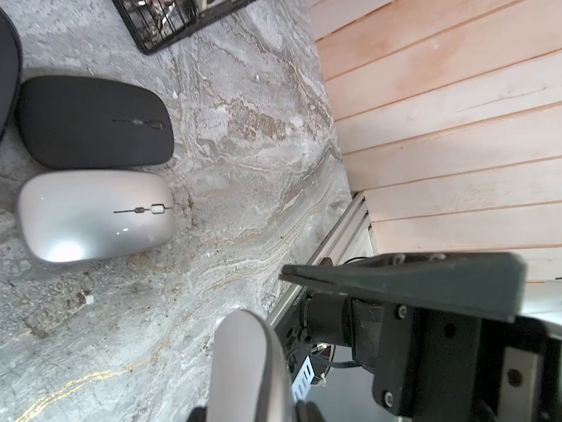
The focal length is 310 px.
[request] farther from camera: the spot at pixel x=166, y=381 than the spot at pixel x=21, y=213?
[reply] Yes
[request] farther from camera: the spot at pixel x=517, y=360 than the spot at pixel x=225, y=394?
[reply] Yes
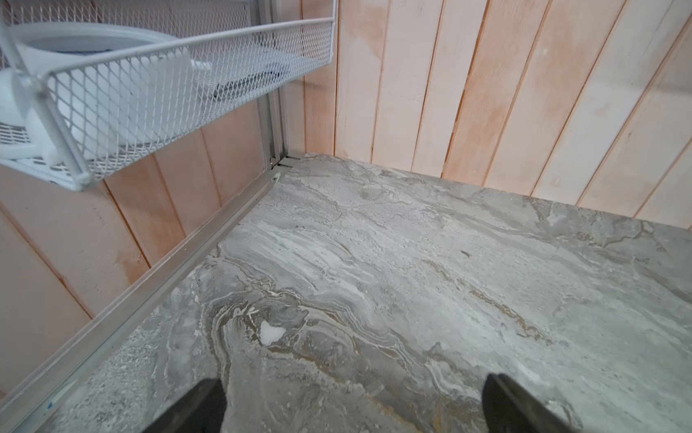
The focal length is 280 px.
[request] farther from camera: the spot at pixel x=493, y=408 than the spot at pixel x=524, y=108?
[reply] No
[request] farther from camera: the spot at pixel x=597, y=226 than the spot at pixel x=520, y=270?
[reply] Yes
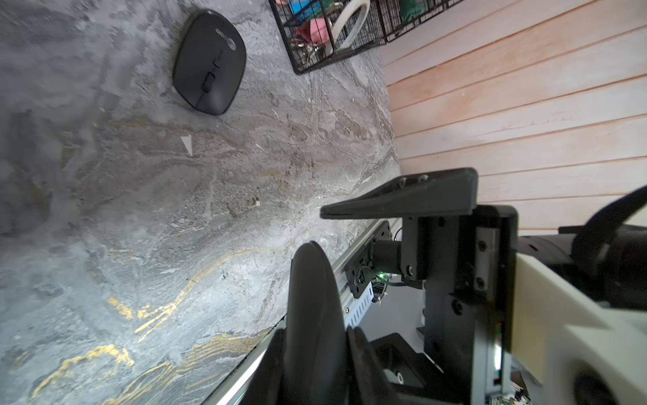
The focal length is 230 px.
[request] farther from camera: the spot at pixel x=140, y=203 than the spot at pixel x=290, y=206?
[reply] No
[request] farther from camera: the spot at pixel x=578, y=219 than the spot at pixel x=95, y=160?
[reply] Yes
